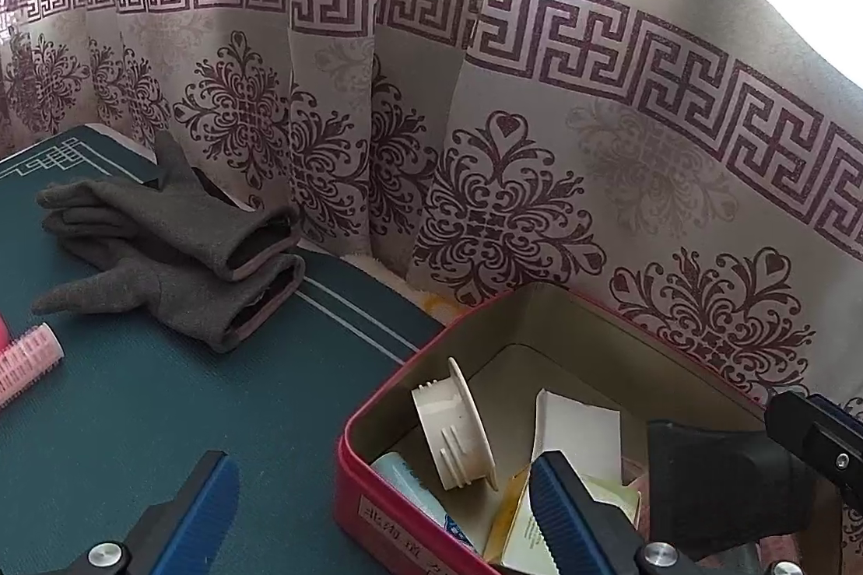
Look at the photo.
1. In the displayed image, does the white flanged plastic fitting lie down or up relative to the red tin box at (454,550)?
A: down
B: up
B
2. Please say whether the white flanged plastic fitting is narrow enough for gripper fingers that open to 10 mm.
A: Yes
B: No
B
